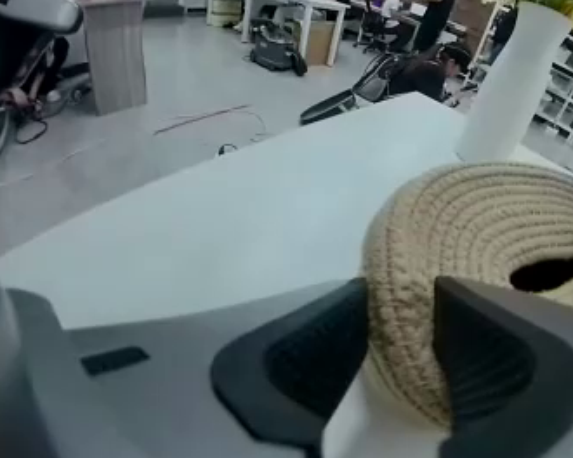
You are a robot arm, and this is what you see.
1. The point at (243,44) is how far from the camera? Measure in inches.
118 in
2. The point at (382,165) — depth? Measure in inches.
11 in
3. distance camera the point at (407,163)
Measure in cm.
29 cm
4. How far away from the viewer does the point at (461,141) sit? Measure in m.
0.30 m
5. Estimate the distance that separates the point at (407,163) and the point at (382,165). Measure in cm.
3 cm
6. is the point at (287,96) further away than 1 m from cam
yes
